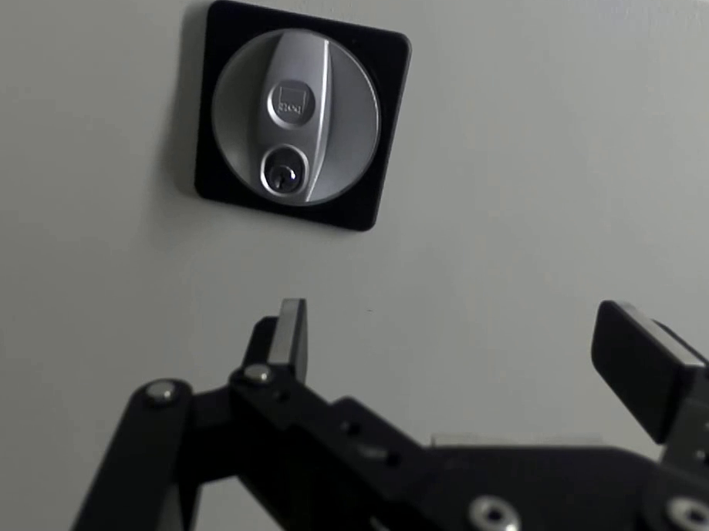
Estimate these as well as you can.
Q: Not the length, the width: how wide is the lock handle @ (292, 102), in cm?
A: I'd say 3.2 centimeters.
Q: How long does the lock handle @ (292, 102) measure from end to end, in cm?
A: It comes to about 7.4 centimeters.
